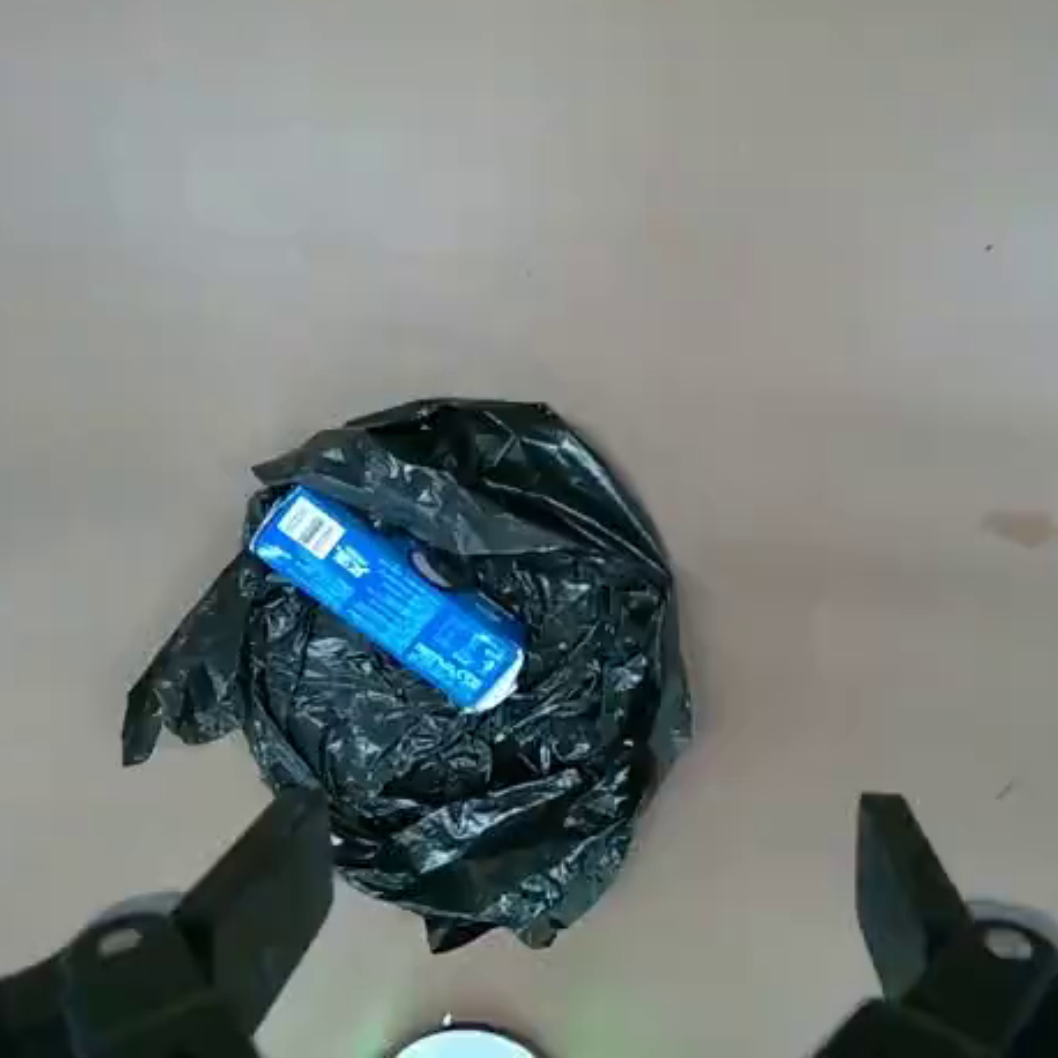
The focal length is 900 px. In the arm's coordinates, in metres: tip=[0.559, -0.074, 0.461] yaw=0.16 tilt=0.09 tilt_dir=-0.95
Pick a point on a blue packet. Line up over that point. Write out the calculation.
Blue packet: pixel (460, 641)
Where the gripper would land: (617, 449)
Offset right in the image ≈ -0.102 m
Offset up in the image ≈ -0.115 m
Image right, in the arm's axes = (cos(yaw), sin(yaw)) = (cos(0.16), sin(0.16)) = (0.987, 0.159)
Image up, in the arm's axes = (-sin(yaw), cos(yaw)) = (-0.159, 0.987)
Move = offset right × image right + offset up × image up = -0.102 × (0.987, 0.159) + (-0.115) × (-0.159, 0.987) = (-0.082, -0.130) m
New position = tip + move = (0.559, -0.074) + (-0.082, -0.130) = (0.477, -0.204) m
Distance to move = √((-0.082)² + (-0.130)²) = 0.154 m
Lined up to begin with (within 0.02 m)? 0.154 ≥ 0.02, so no
